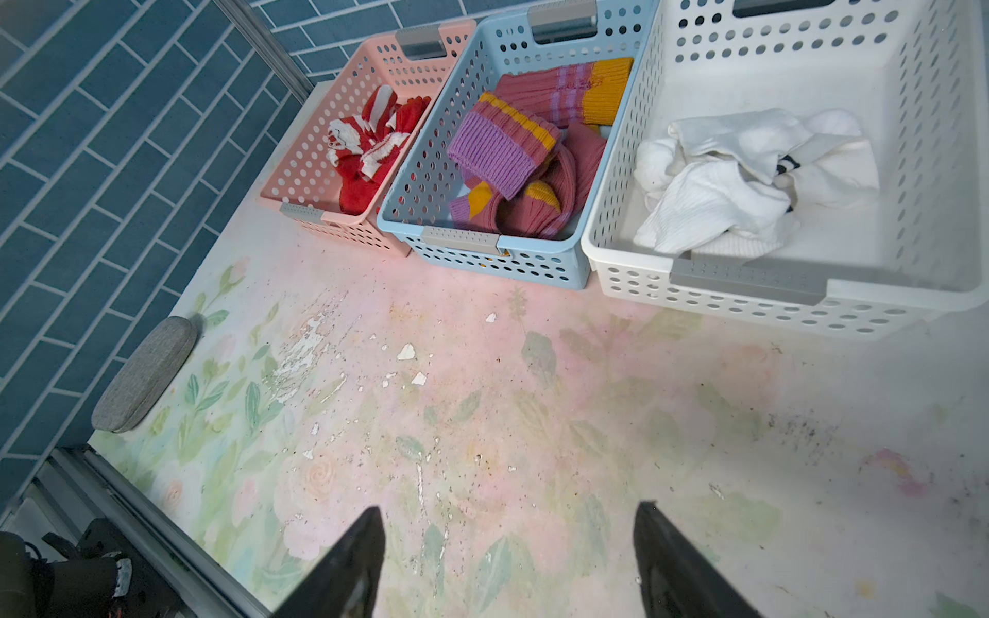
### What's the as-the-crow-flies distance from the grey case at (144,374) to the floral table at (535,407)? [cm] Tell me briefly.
Just about 54.6 cm.

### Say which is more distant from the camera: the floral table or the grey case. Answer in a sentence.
The grey case is further away.

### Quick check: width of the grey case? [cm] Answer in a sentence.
That'd be about 6.4 cm.

